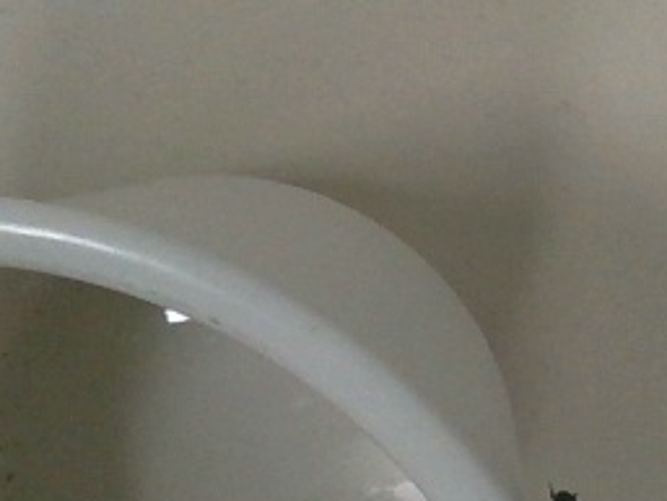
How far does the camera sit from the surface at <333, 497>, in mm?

163 millimetres

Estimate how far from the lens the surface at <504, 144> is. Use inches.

7 inches

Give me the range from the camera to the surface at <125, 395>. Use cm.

16 centimetres

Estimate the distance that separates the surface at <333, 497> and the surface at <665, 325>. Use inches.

3 inches

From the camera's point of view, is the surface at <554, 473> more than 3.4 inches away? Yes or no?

Yes

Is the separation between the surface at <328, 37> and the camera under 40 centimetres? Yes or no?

Yes

